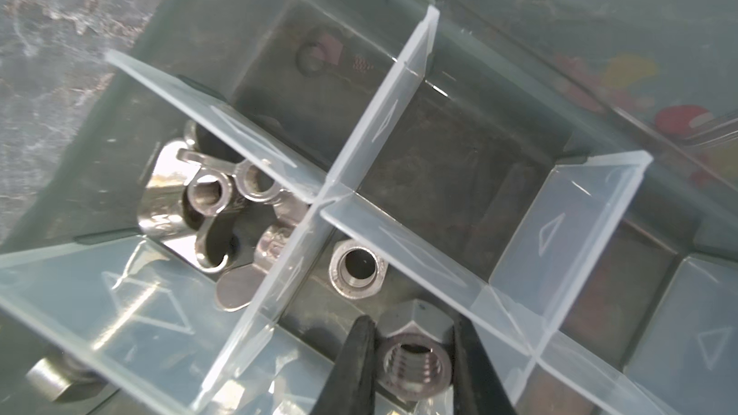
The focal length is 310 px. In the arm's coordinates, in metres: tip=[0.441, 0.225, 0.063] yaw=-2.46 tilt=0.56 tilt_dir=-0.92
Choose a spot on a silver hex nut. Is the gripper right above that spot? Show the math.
Silver hex nut: pixel (416, 363)
Spot straight below the gripper: (411, 338)
Gap right in the image ≈ 0.002 m
Gap up in the image ≈ -0.004 m
Image right, in the arm's axes = (cos(yaw), sin(yaw)) = (cos(-2.46), sin(-2.46)) = (-0.777, -0.630)
Image up, in the arm's axes = (-sin(yaw), cos(yaw)) = (0.630, -0.777)
Move = gap right × image right + gap up × image up = 0.002 × (-0.777, -0.630) + (-0.004) × (0.630, -0.777) = (-0.004, 0.002) m
New position = tip + move = (0.441, 0.225) + (-0.004, 0.002) = (0.437, 0.227) m
Length of the move = √((-0.004)² + 0.002²) = 0.004 m
Lined up (within 0.02 m)? 0.004 < 0.02, so yes
